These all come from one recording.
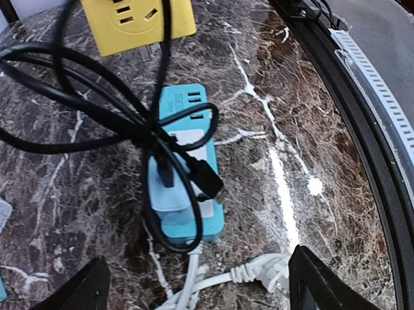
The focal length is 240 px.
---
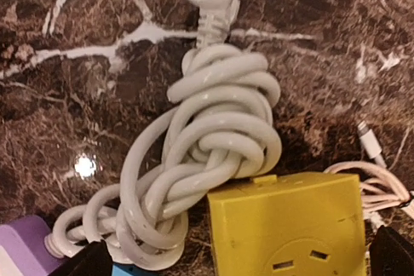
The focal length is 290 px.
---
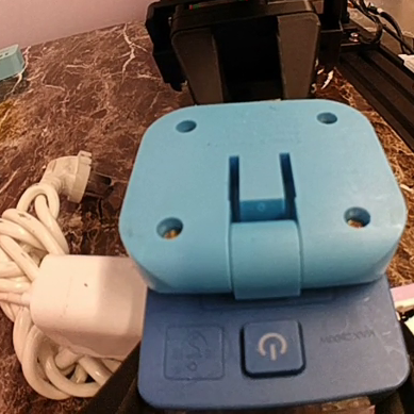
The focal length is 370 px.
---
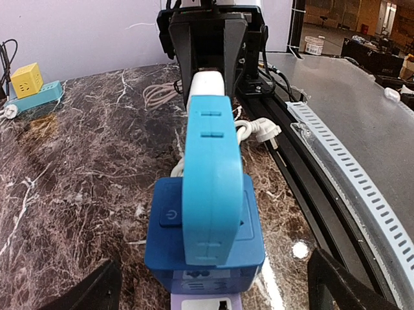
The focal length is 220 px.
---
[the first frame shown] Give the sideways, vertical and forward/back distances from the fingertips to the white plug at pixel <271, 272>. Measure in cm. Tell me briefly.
You'd move 6.2 cm right, 6.3 cm down and 3.9 cm forward.
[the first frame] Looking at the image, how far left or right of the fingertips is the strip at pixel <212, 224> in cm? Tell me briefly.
Something like 1.8 cm right.
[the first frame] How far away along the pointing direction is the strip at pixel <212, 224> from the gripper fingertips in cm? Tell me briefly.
I'd say 7.3 cm.
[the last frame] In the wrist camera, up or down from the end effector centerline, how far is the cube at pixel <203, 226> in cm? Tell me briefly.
4.3 cm up in the wrist view.
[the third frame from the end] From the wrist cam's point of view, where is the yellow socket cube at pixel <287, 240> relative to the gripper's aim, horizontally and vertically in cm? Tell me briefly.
2.0 cm right and 0.5 cm up.
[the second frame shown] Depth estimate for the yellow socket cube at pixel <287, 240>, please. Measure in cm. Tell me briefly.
Approximately 9.4 cm.
